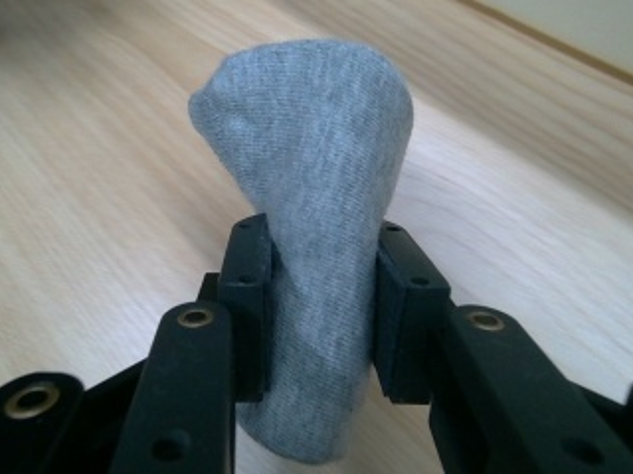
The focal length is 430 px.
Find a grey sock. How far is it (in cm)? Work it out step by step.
Position in the image: (303, 103)
Edges: (290, 41), (350, 420)
Apparent span = √((350 − 290)² + (420 − 41)²) = 384 px
True span ≈ 7.5 cm
Depth = focal length × true span / apparent span = 430 × 7.5 / 384 = 8.4 cm
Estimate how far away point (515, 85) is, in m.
0.15
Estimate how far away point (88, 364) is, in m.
0.14
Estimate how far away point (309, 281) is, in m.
0.08
